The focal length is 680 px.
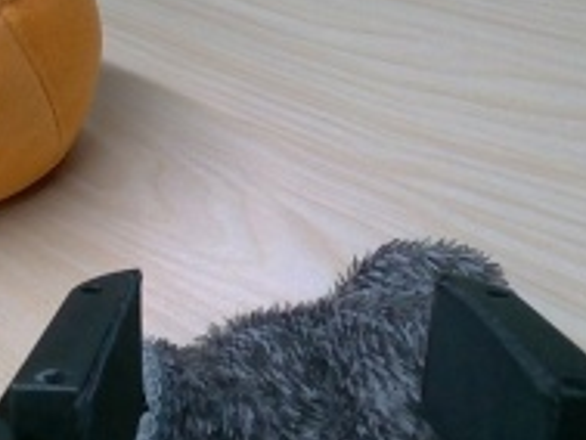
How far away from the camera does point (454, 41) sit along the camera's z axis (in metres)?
0.291

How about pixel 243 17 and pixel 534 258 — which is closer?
pixel 534 258

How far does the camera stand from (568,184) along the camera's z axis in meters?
0.223

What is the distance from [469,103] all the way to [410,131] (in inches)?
1.06

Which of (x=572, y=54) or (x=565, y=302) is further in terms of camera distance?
(x=572, y=54)

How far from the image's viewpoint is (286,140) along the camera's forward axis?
25.0cm

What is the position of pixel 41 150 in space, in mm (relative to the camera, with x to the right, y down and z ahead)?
(-82, -23, 214)

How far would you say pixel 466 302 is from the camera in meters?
0.092

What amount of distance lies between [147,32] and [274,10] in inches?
2.39

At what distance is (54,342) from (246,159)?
16.9 centimetres

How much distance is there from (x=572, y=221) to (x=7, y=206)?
7.35 inches

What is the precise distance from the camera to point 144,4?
0.343 m

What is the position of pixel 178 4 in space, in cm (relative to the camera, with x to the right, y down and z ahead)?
(-5.8, -10.7, 33.9)

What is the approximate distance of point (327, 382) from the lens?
12.1cm

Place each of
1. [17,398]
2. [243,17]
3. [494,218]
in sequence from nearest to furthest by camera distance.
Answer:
[17,398] → [494,218] → [243,17]

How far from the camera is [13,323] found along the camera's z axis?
0.635 feet

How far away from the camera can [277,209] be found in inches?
8.78

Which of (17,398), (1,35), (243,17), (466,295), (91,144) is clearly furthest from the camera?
(243,17)

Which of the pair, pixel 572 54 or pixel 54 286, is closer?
pixel 54 286

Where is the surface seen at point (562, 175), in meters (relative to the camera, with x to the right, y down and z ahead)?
(0.085, -0.014, 0.226)

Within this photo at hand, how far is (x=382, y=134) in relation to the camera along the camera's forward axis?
24.9 centimetres

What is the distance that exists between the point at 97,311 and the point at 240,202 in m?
0.140

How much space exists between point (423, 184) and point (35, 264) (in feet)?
0.424
